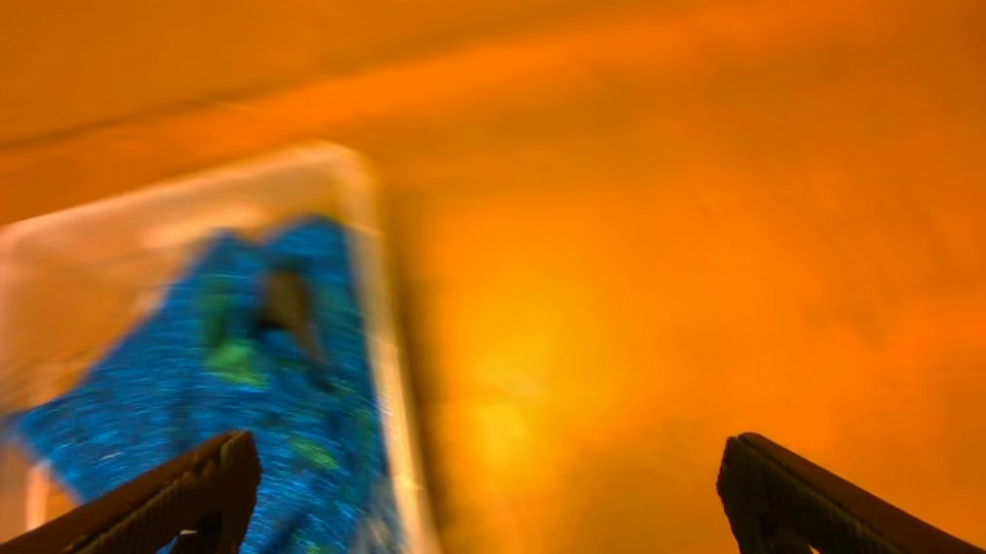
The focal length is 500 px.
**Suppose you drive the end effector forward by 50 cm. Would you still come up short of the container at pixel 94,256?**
nope

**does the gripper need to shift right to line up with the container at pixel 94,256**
nope

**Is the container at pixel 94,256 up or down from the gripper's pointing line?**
down

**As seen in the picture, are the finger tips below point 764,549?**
nope

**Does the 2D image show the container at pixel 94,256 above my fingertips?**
yep

